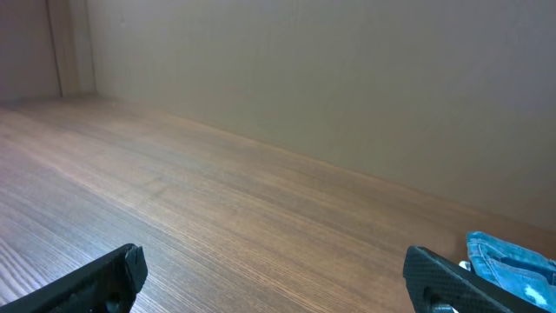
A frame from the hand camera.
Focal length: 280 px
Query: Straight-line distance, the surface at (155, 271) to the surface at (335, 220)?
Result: My estimate is 10.5in.
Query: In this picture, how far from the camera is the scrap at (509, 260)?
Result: About 14.0in.
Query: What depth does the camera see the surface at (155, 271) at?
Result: The camera is 12.4in from the surface at (155, 271).
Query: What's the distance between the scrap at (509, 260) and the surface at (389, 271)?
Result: Looks like 6.0in.
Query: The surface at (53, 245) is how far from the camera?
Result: Depth: 13.0in.
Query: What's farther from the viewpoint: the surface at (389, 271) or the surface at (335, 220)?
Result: Probably the surface at (335, 220).
